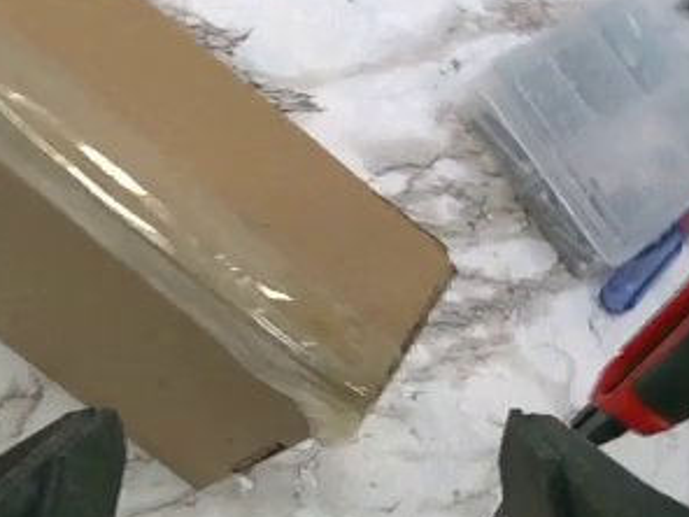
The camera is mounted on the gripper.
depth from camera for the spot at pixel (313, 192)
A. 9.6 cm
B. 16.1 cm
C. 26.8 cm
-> C
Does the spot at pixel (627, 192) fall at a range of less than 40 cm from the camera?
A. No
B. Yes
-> A
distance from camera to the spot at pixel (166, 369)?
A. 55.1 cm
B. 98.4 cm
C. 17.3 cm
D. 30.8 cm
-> D
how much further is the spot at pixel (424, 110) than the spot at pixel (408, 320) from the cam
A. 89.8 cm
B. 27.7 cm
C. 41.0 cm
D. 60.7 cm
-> B
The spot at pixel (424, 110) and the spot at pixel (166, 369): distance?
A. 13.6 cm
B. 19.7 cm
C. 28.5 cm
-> C
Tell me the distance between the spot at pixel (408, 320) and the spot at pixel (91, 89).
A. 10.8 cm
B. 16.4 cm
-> A
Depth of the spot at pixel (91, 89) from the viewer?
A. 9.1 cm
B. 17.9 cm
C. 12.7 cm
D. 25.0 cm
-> D
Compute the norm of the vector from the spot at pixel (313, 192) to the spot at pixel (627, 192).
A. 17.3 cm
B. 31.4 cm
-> B
